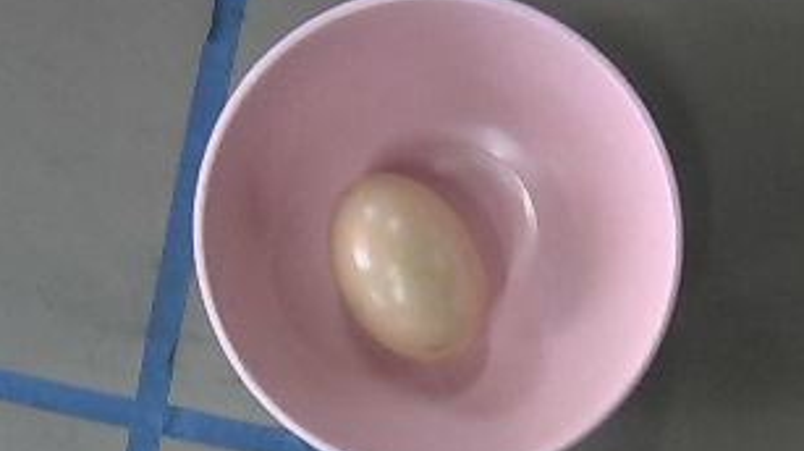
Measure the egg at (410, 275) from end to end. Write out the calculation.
Real span: about 6.1 cm
Edges: (362, 178), (452, 358)
Span in pixels = sqrt((452 - 362)^2 + (358 - 178)^2) = 201 px
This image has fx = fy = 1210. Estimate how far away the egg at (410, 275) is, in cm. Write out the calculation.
Distance = focal length * real span / span in pixels = 1210 * 6.1 / 201 = 36.7 cm
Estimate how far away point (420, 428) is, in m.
0.364
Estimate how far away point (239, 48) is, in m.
0.381
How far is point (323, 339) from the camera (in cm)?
37.3
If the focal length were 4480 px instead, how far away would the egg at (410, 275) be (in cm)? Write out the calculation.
Distance = focal length * real span / span in pixels = 4480 * 6.1 / 201 = 136.0 cm
